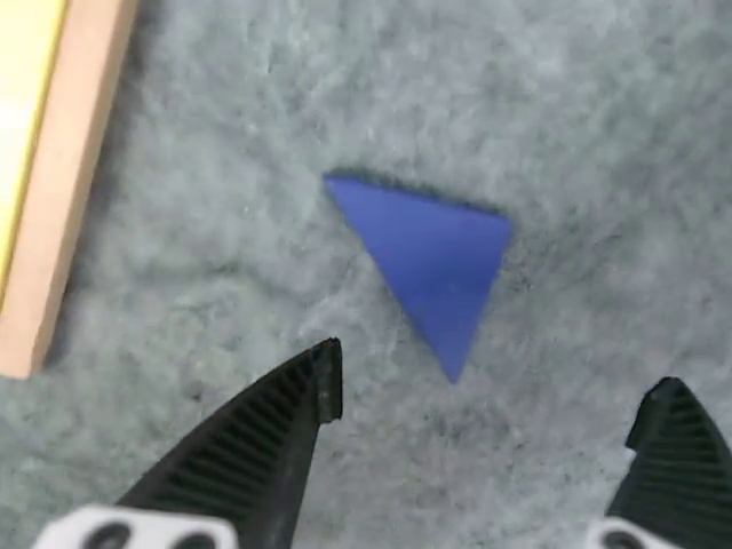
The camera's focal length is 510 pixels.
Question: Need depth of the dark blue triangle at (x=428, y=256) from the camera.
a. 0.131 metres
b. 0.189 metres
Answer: a. 0.131 metres

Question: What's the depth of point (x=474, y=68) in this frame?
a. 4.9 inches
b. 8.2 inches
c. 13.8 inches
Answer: a. 4.9 inches

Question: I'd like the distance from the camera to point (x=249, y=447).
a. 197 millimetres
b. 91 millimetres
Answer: b. 91 millimetres

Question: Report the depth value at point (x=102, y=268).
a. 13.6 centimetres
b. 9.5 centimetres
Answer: a. 13.6 centimetres

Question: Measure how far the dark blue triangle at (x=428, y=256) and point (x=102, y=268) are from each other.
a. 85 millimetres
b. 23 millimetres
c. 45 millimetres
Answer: a. 85 millimetres

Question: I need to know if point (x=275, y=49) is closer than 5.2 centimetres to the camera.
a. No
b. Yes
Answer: a. No

